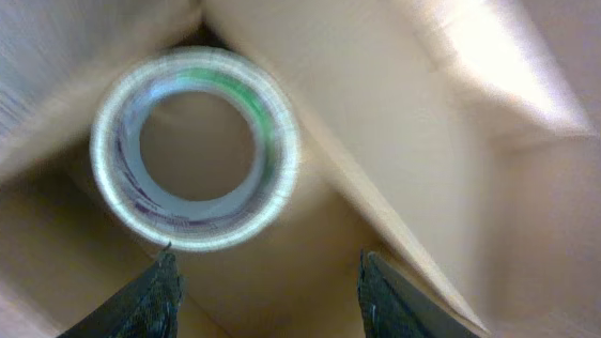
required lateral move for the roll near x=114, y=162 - left
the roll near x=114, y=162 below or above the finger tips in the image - above
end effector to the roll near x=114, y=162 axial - 0.084 m
